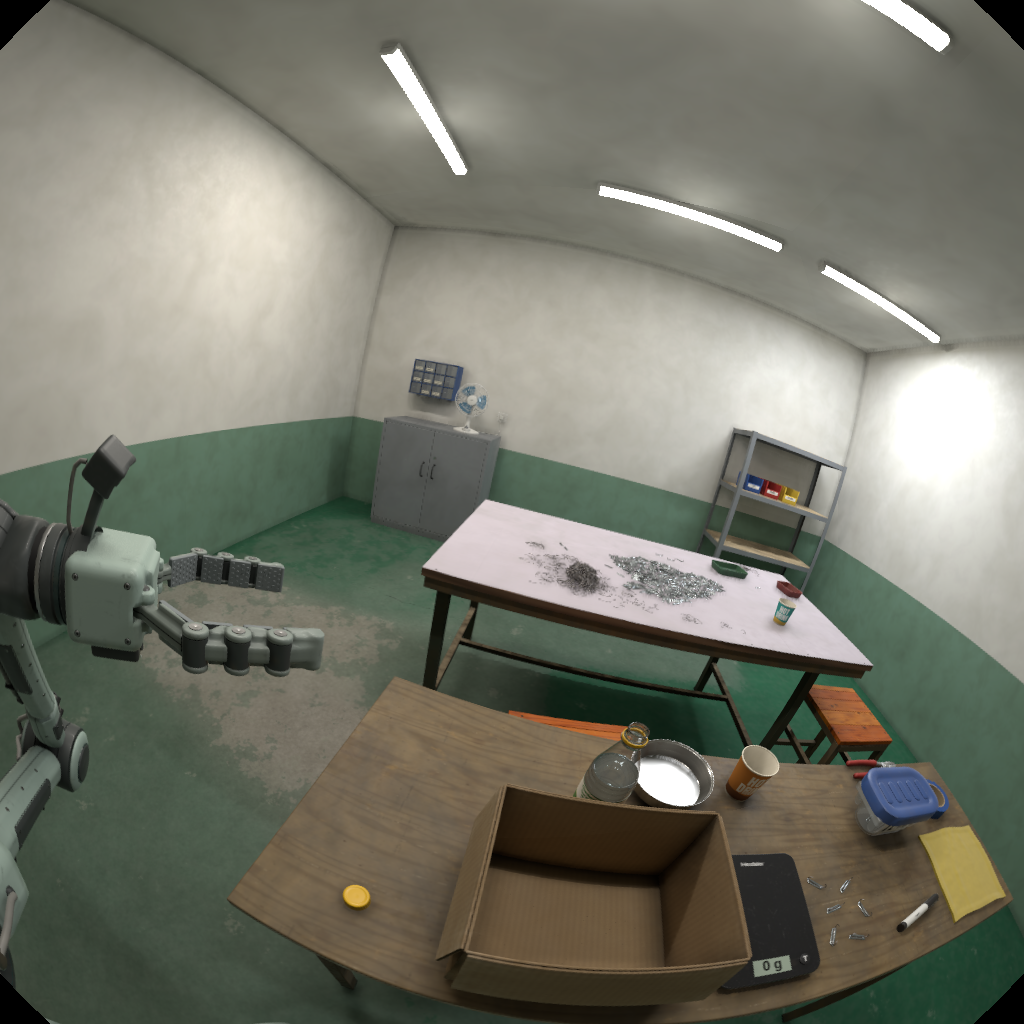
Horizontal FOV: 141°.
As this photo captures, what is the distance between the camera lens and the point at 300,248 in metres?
2.15

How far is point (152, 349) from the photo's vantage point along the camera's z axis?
137.2cm

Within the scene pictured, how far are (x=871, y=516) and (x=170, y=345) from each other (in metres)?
4.94

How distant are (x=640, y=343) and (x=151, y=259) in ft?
11.19

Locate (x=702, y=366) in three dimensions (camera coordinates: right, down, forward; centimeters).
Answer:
(161.5, -123.3, 312.2)

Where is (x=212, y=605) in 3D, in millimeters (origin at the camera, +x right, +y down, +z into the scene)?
(-1573, 491, 1751)

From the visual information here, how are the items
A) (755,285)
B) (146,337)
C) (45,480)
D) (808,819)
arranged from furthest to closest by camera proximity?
(755,285) > (146,337) > (45,480) > (808,819)

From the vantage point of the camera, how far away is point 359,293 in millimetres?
3082

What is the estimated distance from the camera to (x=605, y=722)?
67.04 inches

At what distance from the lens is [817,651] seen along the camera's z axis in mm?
1085

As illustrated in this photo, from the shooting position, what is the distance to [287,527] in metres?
2.89

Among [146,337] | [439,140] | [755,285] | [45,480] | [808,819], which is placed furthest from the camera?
[755,285]

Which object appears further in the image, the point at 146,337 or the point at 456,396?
the point at 456,396

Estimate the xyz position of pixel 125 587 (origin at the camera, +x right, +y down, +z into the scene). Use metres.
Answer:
(-0.209, 0.041, 0.153)

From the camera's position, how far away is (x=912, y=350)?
210.9 centimetres

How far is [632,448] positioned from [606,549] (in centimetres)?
196.3

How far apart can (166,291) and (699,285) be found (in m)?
3.77

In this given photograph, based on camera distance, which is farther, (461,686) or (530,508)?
(530,508)

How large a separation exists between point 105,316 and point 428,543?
8.956 ft

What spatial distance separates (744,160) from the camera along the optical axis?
47.73 inches

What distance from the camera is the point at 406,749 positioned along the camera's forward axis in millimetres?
545

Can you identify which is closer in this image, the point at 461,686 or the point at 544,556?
the point at 544,556

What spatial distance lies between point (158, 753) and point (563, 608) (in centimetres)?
148.6
